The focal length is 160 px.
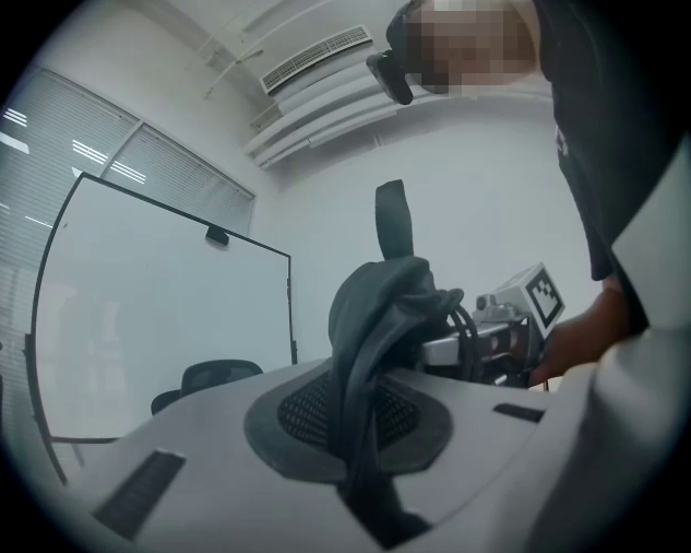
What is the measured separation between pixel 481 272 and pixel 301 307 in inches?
45.61

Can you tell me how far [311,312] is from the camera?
1.117 meters

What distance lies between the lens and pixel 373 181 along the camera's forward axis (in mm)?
1154

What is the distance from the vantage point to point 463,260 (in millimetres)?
800

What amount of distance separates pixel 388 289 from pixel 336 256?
3.454 ft

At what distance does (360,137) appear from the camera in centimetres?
134.2

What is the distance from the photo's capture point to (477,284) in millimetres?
745

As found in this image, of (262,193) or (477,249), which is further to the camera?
(262,193)

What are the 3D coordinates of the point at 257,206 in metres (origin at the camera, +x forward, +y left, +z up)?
(1.319, 0.799, 0.640)

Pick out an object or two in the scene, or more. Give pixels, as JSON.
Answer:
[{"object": "black-framed whiteboard", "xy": [158, 325]}]

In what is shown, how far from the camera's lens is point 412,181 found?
1.025 metres

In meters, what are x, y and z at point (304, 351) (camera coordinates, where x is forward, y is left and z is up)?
(1.070, 0.288, -0.522)

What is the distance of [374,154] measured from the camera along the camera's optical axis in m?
1.216

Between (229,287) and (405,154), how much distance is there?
4.963 feet

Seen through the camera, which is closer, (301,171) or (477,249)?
(477,249)

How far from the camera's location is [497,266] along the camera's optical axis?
714 millimetres

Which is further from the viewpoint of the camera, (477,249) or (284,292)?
(284,292)

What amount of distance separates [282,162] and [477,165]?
77.54 inches
